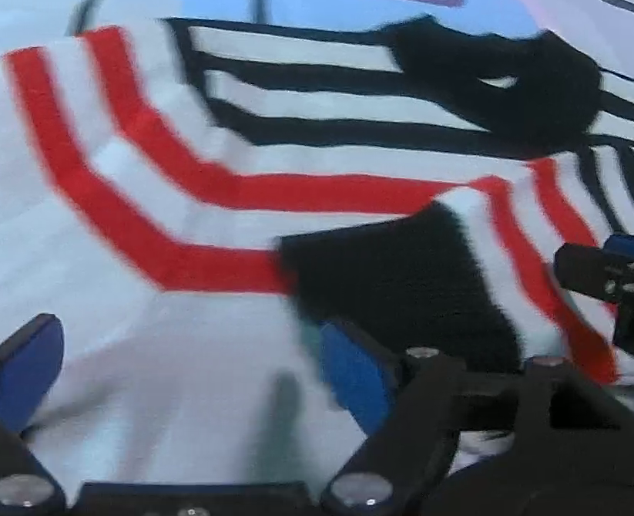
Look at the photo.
Operator: Does the spot at pixel <4, 323> appear deeper in the image than the spot at pixel <219, 124>?
Robot: Nope
Operator: More than 50 cm between the camera and the spot at pixel <214, 102>?
Robot: Nope
Operator: Looking at this photo, what's the depth of the spot at pixel <461, 342>?
Robot: About 20.1 cm
Operator: From this vantage point, how far off is the spot at pixel <114, 344>?
Robot: About 17.0 cm
Operator: How far from the camera would you say the spot at pixel <238, 90> is?
Robot: About 25.8 cm
Operator: Camera-to-spot at pixel <248, 5> range?
Robot: About 31.4 cm
Operator: Distance between the spot at pixel <248, 5> and the spot at pixel <114, 344> please
Robot: About 22.9 cm
